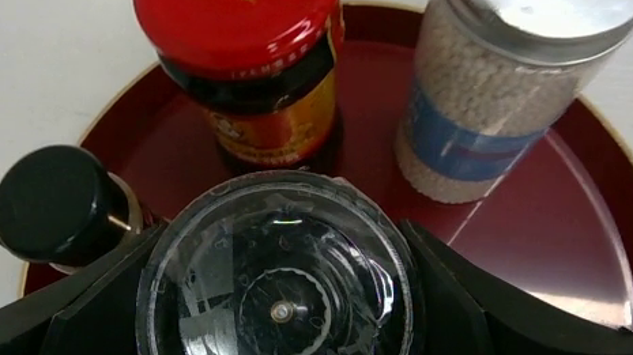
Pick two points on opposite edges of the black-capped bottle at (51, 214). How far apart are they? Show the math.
Actual size ~ 4.1 cm
Edges: (4, 246), (111, 174)
Size in the image = sqrt((111 - 4)**2 + (246 - 174)**2) = 129 px
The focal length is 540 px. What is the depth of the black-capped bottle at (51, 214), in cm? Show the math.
Depth = focal length * actual size / size in the image = 540 * 4.1 / 129 = 17.2 cm
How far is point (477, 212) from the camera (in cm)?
27.2
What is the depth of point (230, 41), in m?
0.159
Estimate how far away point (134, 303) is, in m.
0.114
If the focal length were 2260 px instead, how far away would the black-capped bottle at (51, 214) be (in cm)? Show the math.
Depth = focal length * actual size / size in the image = 2260 * 4.1 / 129 = 71.8 cm
